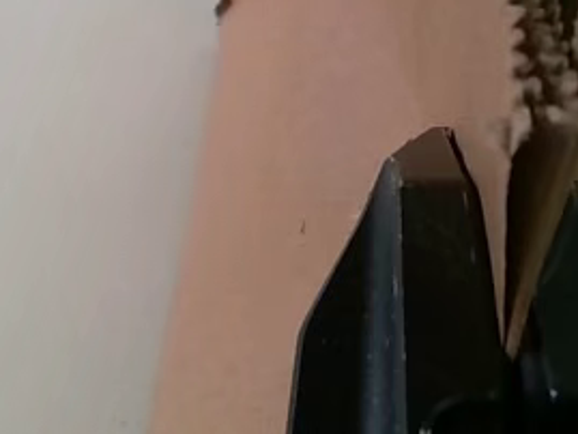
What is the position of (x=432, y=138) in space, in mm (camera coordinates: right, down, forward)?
(14, -8, 82)

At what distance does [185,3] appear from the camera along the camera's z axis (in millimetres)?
276

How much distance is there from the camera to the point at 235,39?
0.816ft

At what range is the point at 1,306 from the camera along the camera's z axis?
20.3cm

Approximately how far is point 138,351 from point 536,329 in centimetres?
14.2

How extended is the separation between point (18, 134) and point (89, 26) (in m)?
0.048

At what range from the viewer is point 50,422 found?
0.603ft

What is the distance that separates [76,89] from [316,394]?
0.670ft

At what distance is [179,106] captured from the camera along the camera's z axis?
246 millimetres

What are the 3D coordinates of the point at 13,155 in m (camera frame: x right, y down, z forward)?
(-0.072, -0.017, 0.234)

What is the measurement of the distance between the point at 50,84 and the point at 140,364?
100 millimetres

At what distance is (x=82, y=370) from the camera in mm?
192

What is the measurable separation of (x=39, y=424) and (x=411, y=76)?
0.118 meters

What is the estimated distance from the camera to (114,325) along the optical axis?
0.199 metres

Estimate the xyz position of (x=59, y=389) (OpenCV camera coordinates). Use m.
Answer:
(-0.047, 0.035, 0.189)

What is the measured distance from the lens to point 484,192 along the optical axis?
0.072 metres

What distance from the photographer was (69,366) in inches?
7.58
